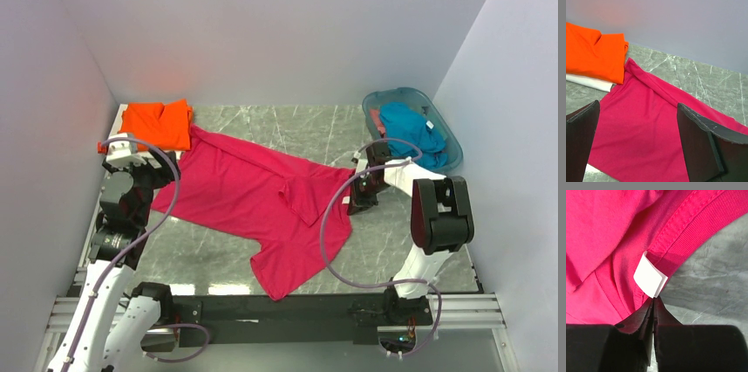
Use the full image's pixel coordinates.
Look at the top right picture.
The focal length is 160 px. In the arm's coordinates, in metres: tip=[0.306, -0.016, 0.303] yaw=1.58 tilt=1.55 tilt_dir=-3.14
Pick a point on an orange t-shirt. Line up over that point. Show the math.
Orange t-shirt: pixel (585, 50)
Going straight down, the gripper lands at: (609, 166)
Error right in the image: about -0.128 m
Error up in the image: about 0.312 m
Image right, in the arm's axes = (cos(yaw), sin(yaw)) = (cos(1.58), sin(1.58)) = (-0.009, 1.000)
Image up, in the arm's axes = (-sin(yaw), cos(yaw)) = (-1.000, -0.009)
Move = error right * image right + error up * image up = -0.128 * (-0.009, 1.000) + 0.312 * (-1.000, -0.009) = (-0.311, -0.131) m
New position = tip + move = (0.306, -0.016) + (-0.311, -0.131) = (-0.005, -0.147) m
Distance to move = sqrt((-0.311)^2 + (-0.131)^2) = 0.337 m
Lined up already (within 0.02 m)? 0.337 >= 0.02, so no
